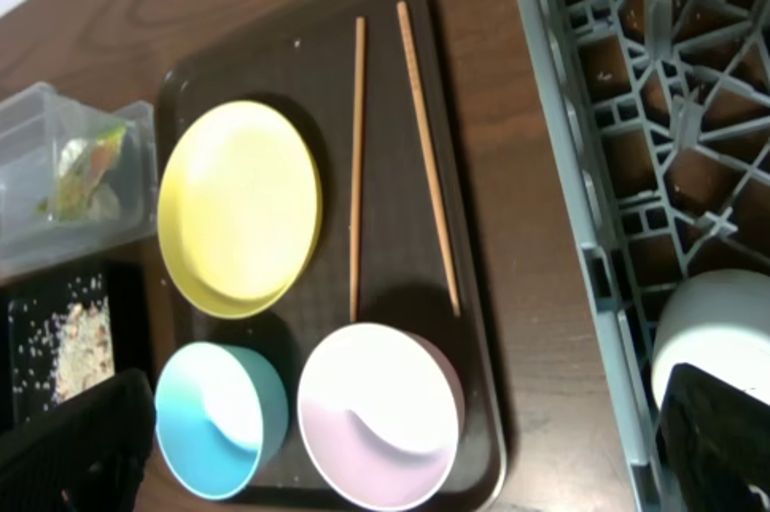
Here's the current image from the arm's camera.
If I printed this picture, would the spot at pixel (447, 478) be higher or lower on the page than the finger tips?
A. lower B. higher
A.
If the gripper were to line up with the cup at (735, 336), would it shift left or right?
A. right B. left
A.
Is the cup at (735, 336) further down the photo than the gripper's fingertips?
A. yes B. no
B.
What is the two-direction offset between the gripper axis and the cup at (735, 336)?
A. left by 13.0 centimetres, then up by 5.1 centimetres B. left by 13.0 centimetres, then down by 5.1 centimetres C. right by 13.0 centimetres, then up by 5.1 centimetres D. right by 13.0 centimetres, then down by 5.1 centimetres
D.
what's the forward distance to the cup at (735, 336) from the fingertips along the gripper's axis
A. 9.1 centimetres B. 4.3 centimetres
A.
